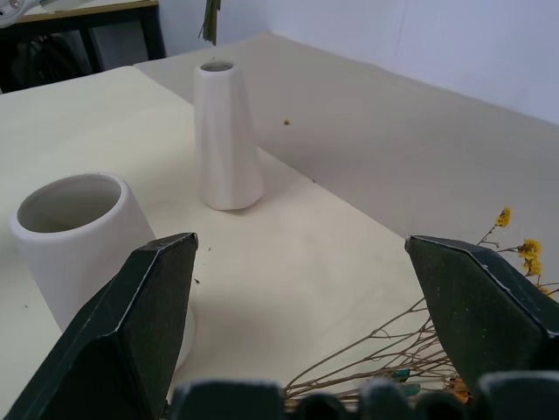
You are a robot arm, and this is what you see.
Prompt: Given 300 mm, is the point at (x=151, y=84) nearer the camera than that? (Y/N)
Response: N

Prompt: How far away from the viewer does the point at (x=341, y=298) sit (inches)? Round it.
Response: 12 in

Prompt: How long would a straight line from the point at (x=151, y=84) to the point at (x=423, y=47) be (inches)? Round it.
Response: 21 in

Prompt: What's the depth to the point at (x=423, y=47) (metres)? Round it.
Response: 0.63 m

